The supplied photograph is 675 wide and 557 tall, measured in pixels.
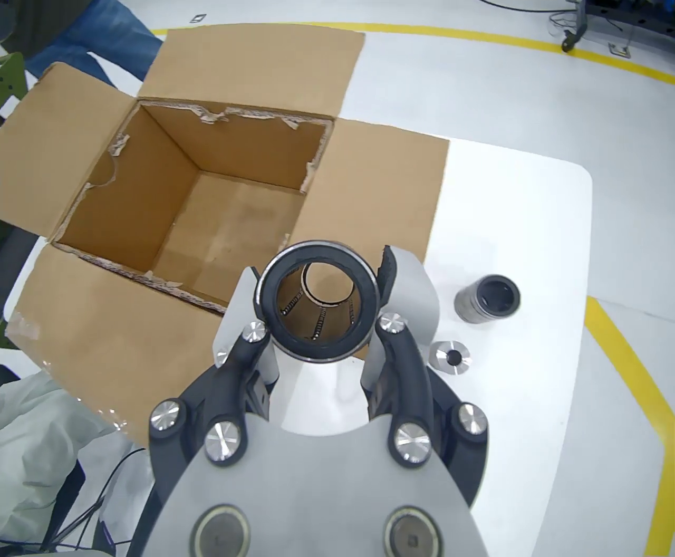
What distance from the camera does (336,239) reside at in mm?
227

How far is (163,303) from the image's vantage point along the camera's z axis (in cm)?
23.5

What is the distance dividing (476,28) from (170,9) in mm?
2314

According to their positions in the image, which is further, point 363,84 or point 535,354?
point 363,84

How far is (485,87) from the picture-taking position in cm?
118.1

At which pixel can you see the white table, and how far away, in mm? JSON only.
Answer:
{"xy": [528, 221], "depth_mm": 361}

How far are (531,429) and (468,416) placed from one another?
345mm

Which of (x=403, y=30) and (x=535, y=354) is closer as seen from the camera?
(x=535, y=354)

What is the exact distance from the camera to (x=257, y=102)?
0.29 metres

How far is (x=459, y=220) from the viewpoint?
1.249 feet

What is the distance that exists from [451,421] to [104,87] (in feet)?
1.70

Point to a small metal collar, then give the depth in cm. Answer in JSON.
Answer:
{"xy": [451, 357], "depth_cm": 28.5}

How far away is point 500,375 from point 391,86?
1.47 metres

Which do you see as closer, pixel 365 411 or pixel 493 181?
pixel 365 411

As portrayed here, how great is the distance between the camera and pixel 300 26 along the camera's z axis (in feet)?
0.96

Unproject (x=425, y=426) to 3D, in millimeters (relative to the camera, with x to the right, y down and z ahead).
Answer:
(25, 39, 60)

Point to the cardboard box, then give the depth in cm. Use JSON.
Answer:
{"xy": [158, 174], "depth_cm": 40.1}

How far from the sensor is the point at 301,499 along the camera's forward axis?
0.05 meters

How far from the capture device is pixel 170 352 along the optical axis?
21.9cm

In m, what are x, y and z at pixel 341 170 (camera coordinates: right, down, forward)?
(0.015, -0.098, 0.248)
